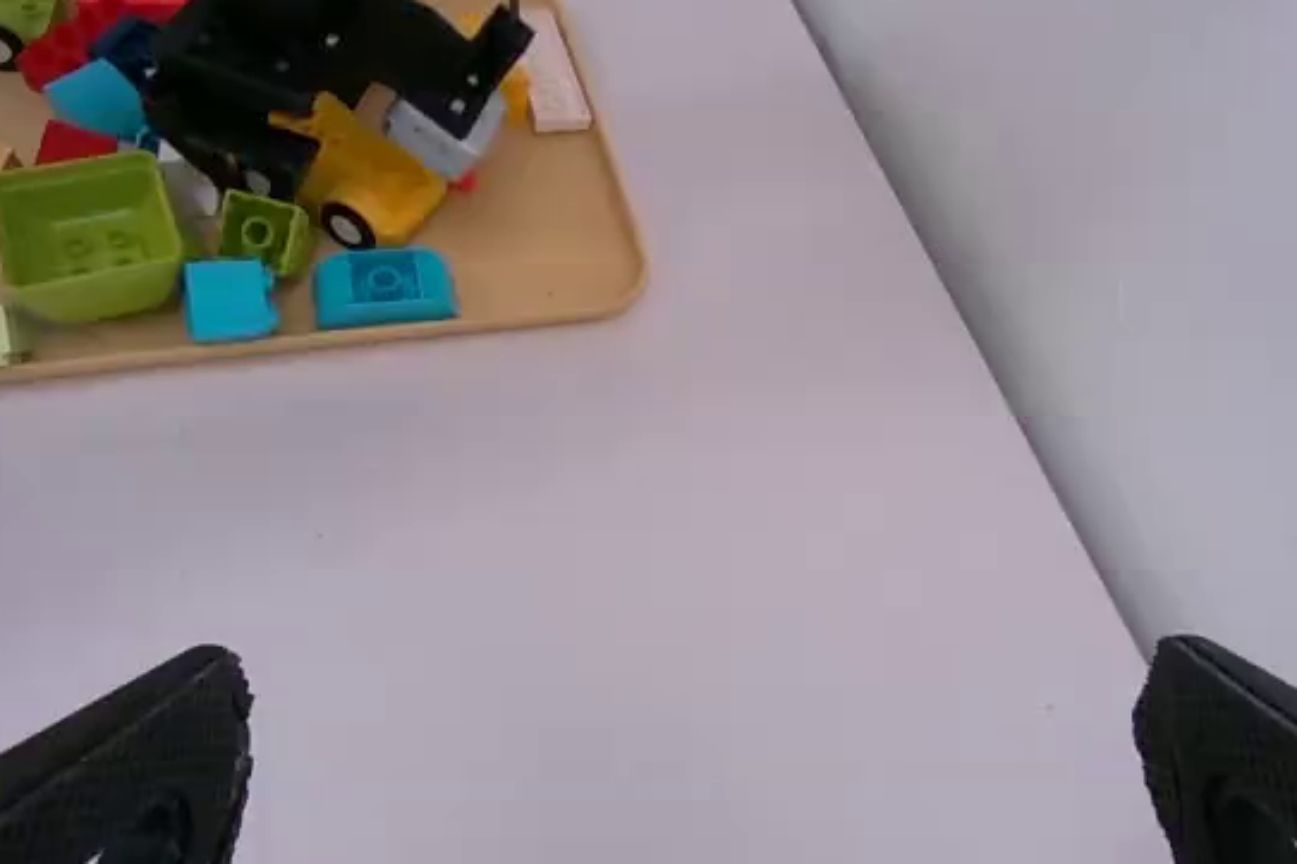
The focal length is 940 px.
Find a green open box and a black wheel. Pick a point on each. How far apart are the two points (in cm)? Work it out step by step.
Green open box: at (87, 238), depth ≈ 40.7 cm
Black wheel: at (348, 226), depth ≈ 44.8 cm
Gap in the image plane ≈ 10.1 cm
Depth gap = 44.8 - 40.7 = 4.1 cm
Total distance = √(gap in the image plane² + depth gap²) = √(10.1² + 4.1²) = 10.9 cm
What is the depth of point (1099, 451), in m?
0.483
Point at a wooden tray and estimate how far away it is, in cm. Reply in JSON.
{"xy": [570, 242], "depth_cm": 49.6}
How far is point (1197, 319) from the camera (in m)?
0.422
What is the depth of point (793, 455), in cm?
45.7
